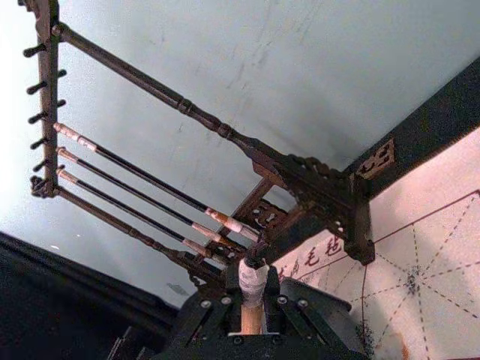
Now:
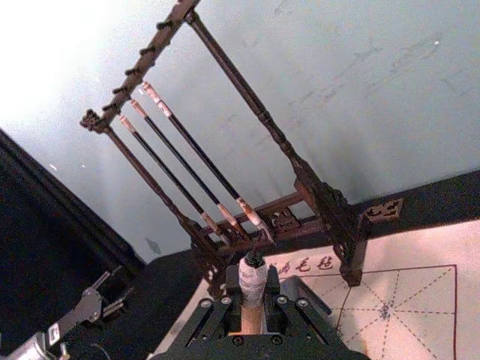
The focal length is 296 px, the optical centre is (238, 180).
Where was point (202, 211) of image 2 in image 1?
[182, 238]
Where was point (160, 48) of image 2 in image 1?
[52, 81]
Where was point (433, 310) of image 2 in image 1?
[470, 261]
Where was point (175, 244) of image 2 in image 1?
hidden
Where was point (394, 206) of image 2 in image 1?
[386, 151]
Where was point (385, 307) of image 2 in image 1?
[410, 278]
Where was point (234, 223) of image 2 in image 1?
[218, 239]
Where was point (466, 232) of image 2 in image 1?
[477, 144]
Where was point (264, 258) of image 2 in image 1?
[274, 264]
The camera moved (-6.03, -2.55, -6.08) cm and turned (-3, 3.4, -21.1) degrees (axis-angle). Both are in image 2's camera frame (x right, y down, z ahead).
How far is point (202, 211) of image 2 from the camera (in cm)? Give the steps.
In image 1: (182, 238)
Lens distortion: small
With the camera's turn undone = (182, 238) rotated by (3, -3.4, 21.1) degrees = (150, 196)
Disparity in x = 150 − 202 = -52 px
Pixels from centre = 150 − 238 = -88 px
Depth = (focal length × move right − pixels from centre × move ahead) ÷ disparity = (296 × (-6.03) − (-88) × (-6.08)) ÷ (-52) = (-1784.88 − 535.04) ÷ (-52) = -2319.92 ÷ (-52) = 44.6 cm
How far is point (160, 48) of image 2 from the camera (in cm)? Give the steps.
In image 1: (52, 81)
Lens distortion: small
With the camera's turn undone = (52, 81) rotated by (3, -3.4, 21.1) degrees = (77, -8)
Disparity in x = 77 − 160 = -83 px
Pixels from centre = 77 − 238 = -161 px
Depth = (focal length × move right − pixels from centre × move ahead) ÷ disparity = (296 × (-6.03) − (-161) × (-6.08)) ÷ (-83) = (-1784.88 − 978.88) ÷ (-83) = -2763.76 ÷ (-83) = 33.3 cm
